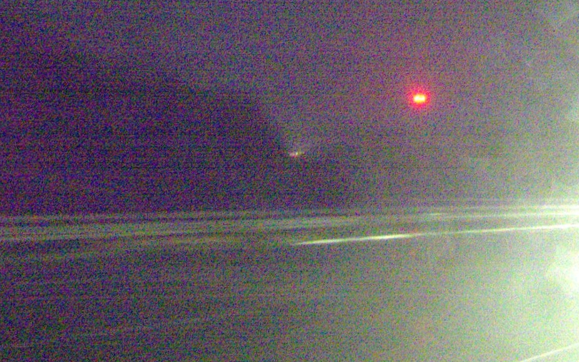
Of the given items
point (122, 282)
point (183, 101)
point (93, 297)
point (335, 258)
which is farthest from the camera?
point (183, 101)

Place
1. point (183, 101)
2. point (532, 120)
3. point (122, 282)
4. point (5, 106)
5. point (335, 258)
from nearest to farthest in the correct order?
point (122, 282)
point (335, 258)
point (5, 106)
point (183, 101)
point (532, 120)

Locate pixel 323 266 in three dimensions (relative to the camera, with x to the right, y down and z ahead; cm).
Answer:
(67, 157, 1179)

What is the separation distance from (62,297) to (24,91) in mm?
11423

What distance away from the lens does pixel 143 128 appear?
24269 millimetres

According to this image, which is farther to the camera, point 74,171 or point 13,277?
point 74,171

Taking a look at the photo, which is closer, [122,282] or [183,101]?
[122,282]

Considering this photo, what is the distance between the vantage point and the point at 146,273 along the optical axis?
36.4 feet

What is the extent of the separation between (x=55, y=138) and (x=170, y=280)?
12.6 metres

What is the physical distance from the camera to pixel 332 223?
19233 mm

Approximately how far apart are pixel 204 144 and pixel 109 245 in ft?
33.2

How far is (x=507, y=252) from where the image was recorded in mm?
14749

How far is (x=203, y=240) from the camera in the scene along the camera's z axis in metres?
15.8

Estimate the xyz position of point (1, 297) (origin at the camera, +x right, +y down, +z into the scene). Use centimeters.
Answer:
(-375, 148, 869)

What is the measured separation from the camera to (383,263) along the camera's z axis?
1243 cm

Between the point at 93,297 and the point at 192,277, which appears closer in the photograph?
the point at 93,297

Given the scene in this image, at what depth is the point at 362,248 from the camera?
51.1 ft

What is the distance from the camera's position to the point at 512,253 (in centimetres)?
1453

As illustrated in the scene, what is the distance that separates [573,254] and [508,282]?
5.71m

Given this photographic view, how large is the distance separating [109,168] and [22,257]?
8227mm

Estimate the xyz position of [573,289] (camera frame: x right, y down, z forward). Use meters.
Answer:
(4.32, 1.59, 9.04)

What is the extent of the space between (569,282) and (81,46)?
17.8 metres

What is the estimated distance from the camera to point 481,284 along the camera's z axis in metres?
9.55
